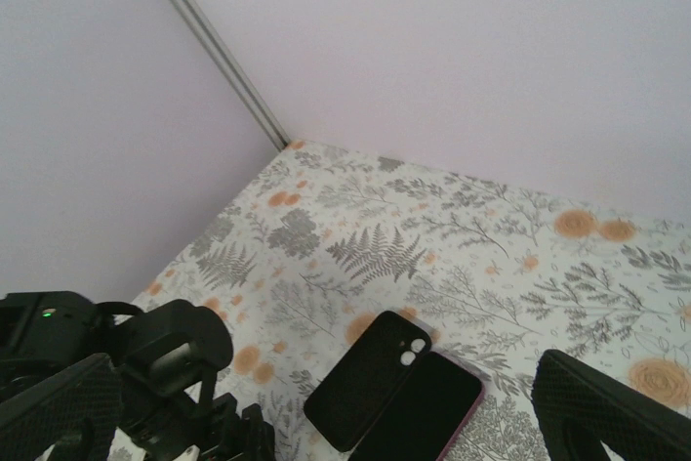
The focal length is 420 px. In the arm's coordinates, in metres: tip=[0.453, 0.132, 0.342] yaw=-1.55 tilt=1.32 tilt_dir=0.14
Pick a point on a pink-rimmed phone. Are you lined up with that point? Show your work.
Pink-rimmed phone: pixel (428, 412)
Going straight down, the gripper lands: below the picture
Gap right in the picture: about -0.050 m
Gap up in the picture: about 0.136 m
Picture right, in the arm's axes = (cos(yaw), sin(yaw)) = (cos(-1.55), sin(-1.55)) = (0.021, -1.000)
Picture up, in the arm's axes = (-sin(yaw), cos(yaw)) = (1.000, 0.021)
Move = gap right * picture right + gap up * picture up = -0.050 * (0.021, -1.000) + 0.136 * (1.000, 0.021) = (0.135, 0.053) m
Target = tip + move = (0.453, 0.132) + (0.135, 0.053) = (0.588, 0.185) m
Length of the move = sqrt(0.135^2 + 0.053^2) = 0.145 m
Lined up (within 0.02 m)? 0.145 >= 0.02, so no
